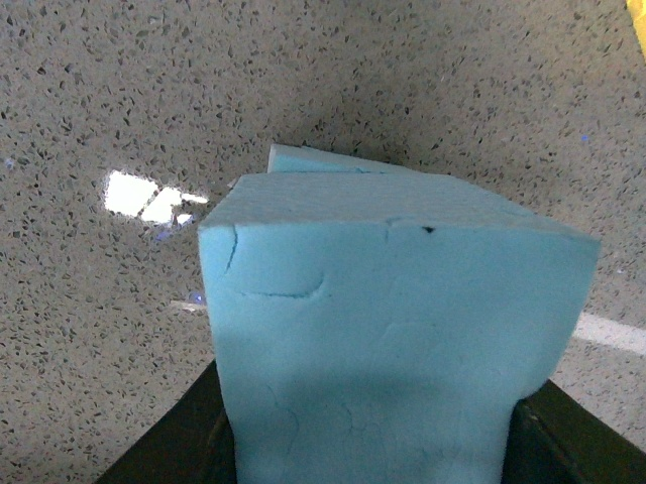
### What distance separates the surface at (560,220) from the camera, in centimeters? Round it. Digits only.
19

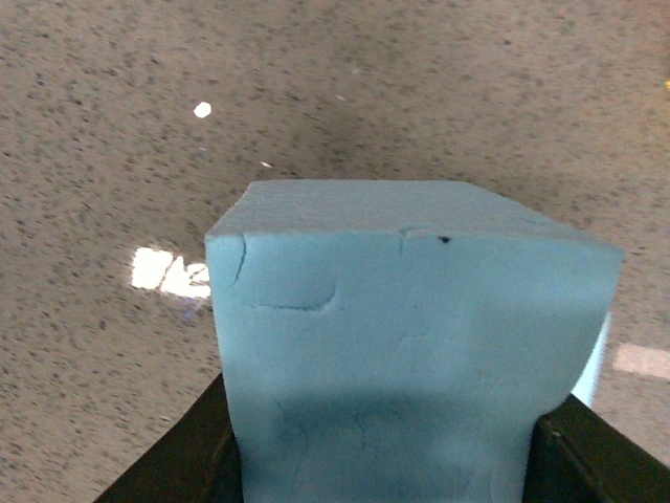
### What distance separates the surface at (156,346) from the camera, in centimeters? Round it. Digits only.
19

